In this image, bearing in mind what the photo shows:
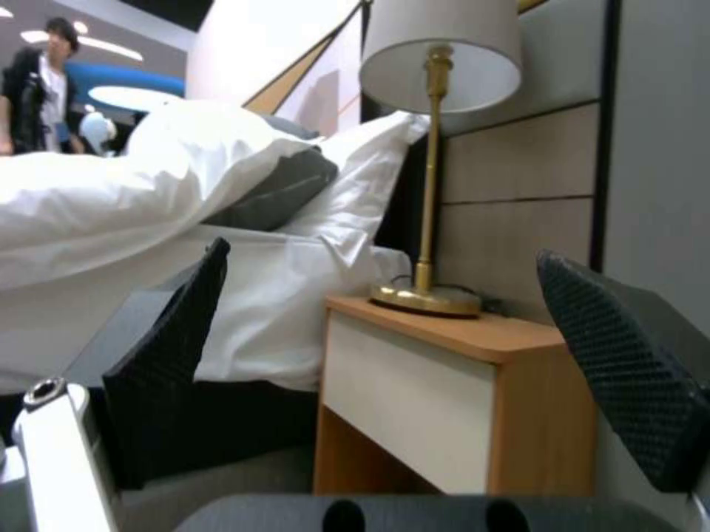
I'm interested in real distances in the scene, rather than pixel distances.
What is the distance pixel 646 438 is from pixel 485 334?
0.441 metres

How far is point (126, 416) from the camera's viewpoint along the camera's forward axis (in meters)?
0.073

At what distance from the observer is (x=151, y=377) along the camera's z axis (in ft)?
0.265

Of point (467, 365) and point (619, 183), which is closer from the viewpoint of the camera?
point (467, 365)

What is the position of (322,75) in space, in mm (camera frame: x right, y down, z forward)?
(-104, -425, 1056)

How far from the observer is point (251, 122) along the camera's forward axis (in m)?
0.711

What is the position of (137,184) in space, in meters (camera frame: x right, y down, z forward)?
(-0.328, -0.092, 0.528)

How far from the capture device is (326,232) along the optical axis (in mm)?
761

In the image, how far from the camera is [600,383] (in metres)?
0.094

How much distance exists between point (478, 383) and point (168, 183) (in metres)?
0.500

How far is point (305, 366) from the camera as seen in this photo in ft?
2.295

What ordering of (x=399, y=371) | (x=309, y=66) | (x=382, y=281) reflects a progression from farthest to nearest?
(x=309, y=66) > (x=382, y=281) > (x=399, y=371)

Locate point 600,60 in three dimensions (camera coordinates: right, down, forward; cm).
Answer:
(41.2, -26.3, 59.9)

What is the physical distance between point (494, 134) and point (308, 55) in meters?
0.647

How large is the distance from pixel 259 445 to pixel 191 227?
336 millimetres

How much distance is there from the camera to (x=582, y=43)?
619 millimetres

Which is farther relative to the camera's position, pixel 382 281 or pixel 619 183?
pixel 382 281

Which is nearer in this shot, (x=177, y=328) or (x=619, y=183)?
(x=177, y=328)

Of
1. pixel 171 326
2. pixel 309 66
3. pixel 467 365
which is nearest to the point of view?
pixel 171 326

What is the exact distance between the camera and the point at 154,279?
556 mm

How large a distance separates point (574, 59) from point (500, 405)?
0.503 metres

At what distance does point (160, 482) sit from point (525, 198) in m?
0.766

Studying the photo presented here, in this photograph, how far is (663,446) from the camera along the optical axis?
75mm
